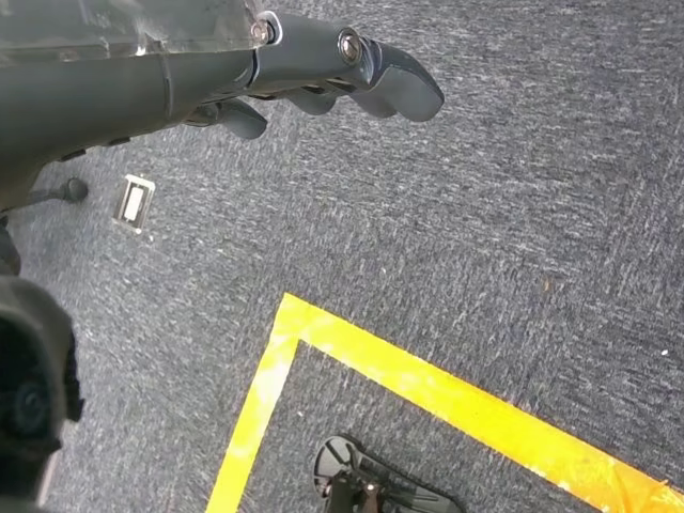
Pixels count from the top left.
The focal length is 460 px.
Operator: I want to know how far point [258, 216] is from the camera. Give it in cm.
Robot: That's 77 cm.
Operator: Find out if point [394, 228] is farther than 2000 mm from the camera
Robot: Nope.
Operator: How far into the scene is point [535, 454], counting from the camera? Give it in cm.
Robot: Point [535, 454] sits about 53 cm away.
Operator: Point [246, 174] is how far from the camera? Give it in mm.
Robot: The depth is 798 mm.
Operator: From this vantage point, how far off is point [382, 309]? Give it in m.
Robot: 0.64 m or so.
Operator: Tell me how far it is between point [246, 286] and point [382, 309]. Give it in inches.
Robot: About 10 in, straight-line.
